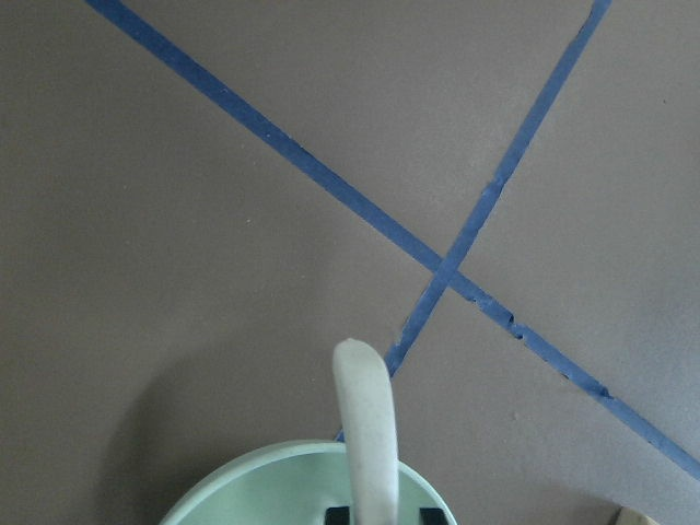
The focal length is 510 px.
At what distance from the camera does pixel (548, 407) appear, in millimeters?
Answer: 288 mm.
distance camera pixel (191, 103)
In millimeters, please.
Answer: 230 mm.
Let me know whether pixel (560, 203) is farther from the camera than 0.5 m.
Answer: No.
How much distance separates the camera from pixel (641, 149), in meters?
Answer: 0.318 m.
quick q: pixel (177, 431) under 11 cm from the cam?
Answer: No.
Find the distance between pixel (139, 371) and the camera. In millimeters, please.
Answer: 218 mm.
